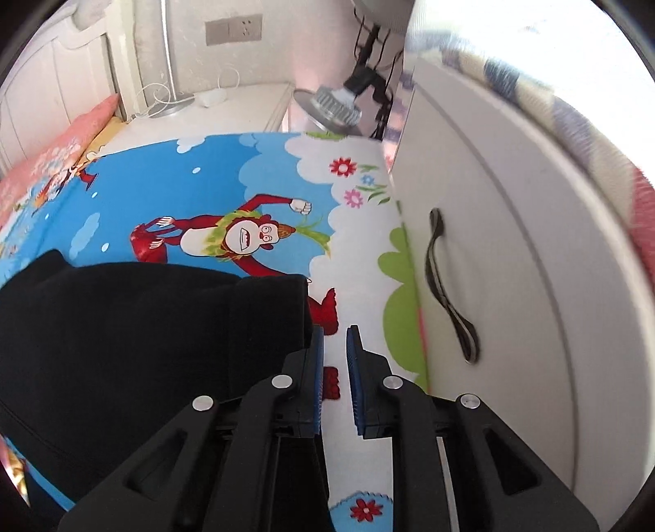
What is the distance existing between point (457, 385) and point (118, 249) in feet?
1.167

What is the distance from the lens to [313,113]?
16.03 inches

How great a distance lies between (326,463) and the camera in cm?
14.5

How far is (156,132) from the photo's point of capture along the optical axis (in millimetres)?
430

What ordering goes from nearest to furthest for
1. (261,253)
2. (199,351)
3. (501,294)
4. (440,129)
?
(501,294) < (199,351) < (440,129) < (261,253)

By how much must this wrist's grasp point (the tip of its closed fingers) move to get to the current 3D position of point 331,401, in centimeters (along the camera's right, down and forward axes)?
(0.0, 6.0, 4.2)

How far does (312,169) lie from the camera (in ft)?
1.001

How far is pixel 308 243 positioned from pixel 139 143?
52.8 centimetres

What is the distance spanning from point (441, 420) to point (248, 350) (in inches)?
4.39

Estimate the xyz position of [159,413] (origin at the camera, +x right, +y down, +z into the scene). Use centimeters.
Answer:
(-11.3, 9.4, 11.9)

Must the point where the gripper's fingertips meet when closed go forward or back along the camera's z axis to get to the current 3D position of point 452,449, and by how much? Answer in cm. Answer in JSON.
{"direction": "back", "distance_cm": 7.4}

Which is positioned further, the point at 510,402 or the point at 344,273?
the point at 344,273

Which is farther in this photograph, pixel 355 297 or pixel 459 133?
pixel 355 297

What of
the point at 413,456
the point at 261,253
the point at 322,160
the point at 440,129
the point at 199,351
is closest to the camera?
the point at 413,456

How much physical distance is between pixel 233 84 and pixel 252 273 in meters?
0.726

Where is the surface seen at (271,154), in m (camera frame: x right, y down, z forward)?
(-0.080, -0.161, 0.317)

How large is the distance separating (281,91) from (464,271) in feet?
2.201

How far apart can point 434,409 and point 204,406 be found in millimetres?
71

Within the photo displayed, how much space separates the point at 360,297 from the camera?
21.8 centimetres

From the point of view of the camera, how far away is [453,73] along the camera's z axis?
0.450 feet

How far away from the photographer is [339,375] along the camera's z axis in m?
0.182

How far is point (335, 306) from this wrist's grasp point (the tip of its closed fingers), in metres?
0.083

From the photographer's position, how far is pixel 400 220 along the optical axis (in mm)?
272

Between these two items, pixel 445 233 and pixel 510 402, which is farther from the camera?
pixel 445 233

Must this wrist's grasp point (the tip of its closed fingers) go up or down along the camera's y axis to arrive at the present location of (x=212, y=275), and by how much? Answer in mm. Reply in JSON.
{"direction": "up", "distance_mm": 33}

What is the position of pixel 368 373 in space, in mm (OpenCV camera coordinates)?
(14, 36, 84)

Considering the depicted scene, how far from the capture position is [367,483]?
13.8cm
